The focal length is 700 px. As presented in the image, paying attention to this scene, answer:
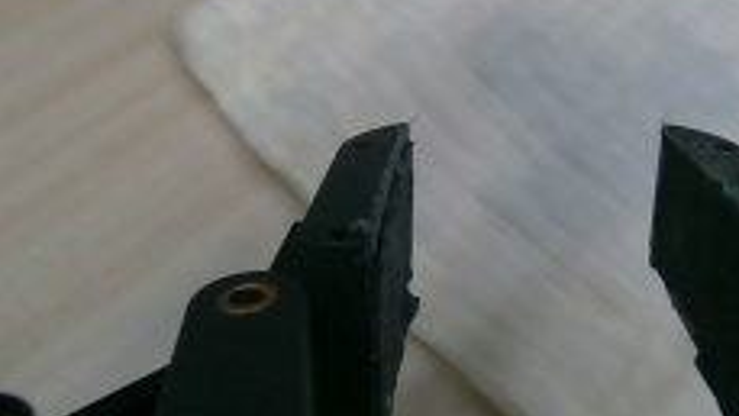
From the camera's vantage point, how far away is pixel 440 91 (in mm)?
173

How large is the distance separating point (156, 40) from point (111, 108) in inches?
0.85

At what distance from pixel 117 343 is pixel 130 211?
0.097ft

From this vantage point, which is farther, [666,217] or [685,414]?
[685,414]

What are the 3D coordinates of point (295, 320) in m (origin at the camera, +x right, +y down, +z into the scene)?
(-0.007, 0.010, 0.069)

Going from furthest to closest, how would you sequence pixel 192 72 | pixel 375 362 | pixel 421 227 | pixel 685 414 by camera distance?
pixel 192 72 → pixel 421 227 → pixel 685 414 → pixel 375 362

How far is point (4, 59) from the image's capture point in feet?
0.617

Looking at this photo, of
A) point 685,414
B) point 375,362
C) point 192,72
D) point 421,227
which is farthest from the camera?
point 192,72

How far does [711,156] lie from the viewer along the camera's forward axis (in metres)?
0.086

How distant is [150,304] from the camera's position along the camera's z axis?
0.157 metres

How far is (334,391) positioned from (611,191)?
3.97 inches

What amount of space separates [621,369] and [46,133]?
14.2 cm

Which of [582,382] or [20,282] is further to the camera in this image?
[20,282]

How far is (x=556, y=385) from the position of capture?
141 mm

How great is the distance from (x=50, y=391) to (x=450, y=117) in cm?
10.1

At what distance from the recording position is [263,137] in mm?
172

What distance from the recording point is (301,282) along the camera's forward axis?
0.250ft

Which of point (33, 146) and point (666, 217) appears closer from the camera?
point (666, 217)

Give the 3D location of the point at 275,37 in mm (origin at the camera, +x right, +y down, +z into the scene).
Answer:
(-24, -45, 184)

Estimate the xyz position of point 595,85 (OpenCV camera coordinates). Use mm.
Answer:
(57, -31, 169)

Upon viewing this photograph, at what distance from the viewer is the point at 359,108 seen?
0.566ft

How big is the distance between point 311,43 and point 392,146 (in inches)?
3.67

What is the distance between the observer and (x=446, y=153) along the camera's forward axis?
16.5 centimetres
